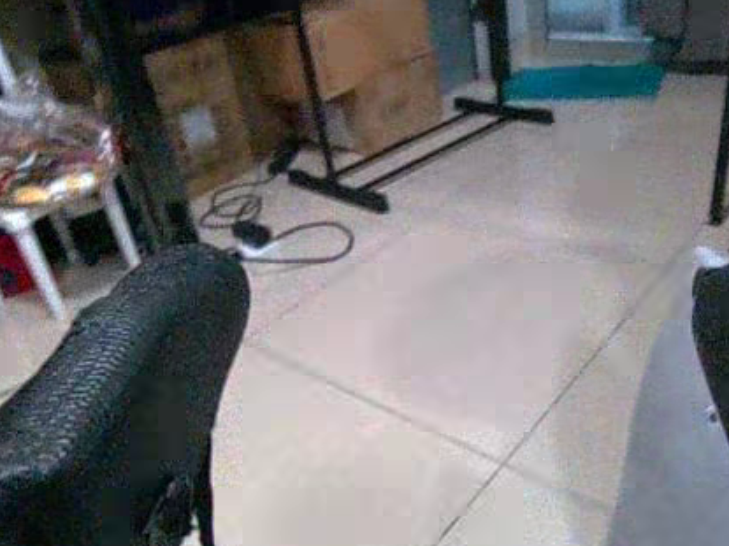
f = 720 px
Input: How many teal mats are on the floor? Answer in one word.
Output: One
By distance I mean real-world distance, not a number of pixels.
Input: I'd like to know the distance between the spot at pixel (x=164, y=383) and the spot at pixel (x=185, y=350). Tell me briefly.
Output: It comes to 0.5 cm.
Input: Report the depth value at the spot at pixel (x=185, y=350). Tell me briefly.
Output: I'd estimate 7.9 cm.
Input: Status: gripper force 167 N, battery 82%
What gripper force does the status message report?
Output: 167 N
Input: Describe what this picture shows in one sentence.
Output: A pale tiled floor indoors with a black cable lying on it, a black metal frame, cardboard boxes against the back, and a dark textured object in the left foreground.
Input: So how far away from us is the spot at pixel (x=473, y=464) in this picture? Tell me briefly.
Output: Looks like 97.7 cm.
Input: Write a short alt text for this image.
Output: A slightly blurry view of a tiled room with cardboard boxes, a black metal frame and a loose cable on the floor.
